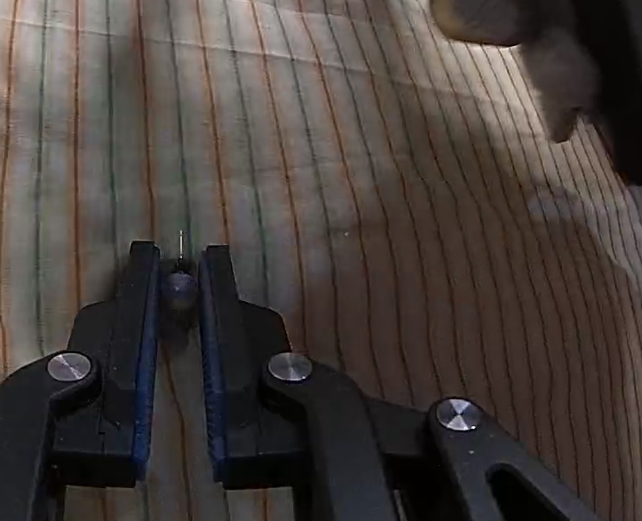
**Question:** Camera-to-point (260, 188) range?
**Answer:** 143 millimeters

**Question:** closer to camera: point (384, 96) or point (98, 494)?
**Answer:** point (98, 494)

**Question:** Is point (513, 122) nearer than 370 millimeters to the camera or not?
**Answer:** yes

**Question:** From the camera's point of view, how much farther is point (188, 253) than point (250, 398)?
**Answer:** 47 millimeters

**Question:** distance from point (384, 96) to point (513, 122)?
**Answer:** 62 millimeters

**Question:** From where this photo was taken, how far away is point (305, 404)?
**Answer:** 79 millimeters

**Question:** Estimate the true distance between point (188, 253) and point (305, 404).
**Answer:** 63 millimeters

